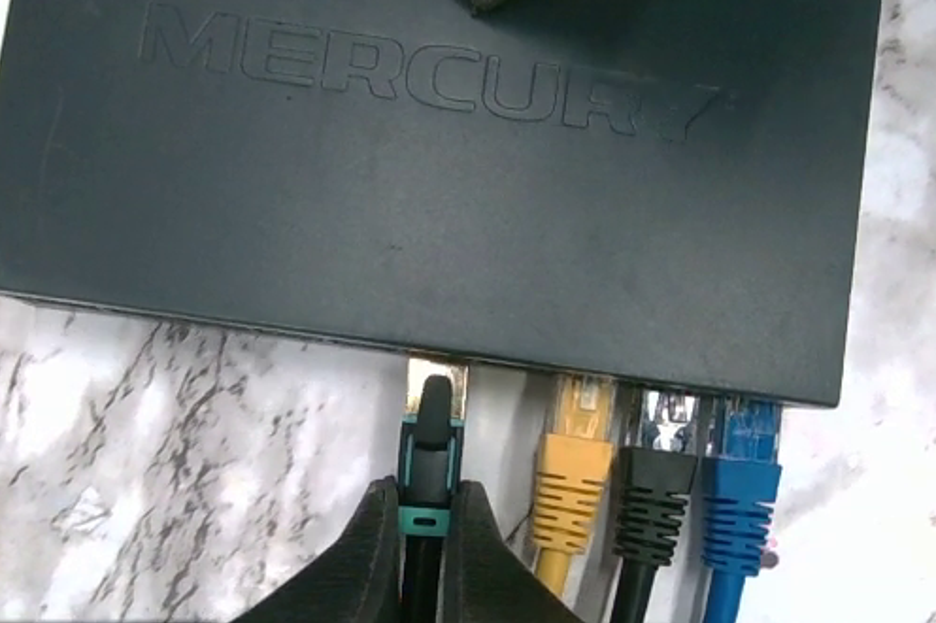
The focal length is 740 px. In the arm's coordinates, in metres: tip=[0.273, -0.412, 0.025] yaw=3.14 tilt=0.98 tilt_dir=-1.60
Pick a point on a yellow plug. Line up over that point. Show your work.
Yellow plug: at (578, 452)
Where the gripper would land: (431, 499)
Offset right in the picture ~ 0.027 m
Offset up in the picture ~ 0.009 m
Picture right, in the arm's axes = (cos(yaw), sin(yaw)) = (cos(3.14), sin(3.14)) = (-1.000, 0.002)
Picture up, in the arm's axes = (-sin(yaw), cos(yaw)) = (-0.002, -1.000)
Move = offset right * picture right + offset up * picture up = 0.027 * (-1.000, 0.002) + 0.009 * (-0.002, -1.000) = (-0.027, -0.009) m
Goal = tip + move = (0.273, -0.412) + (-0.027, -0.009) = (0.246, -0.421) m
Length of the move = sqrt((-0.027)**2 + (-0.009)**2) = 0.028 m
Lined up to begin with (within 0.02 m)? 0.028 >= 0.02, so no
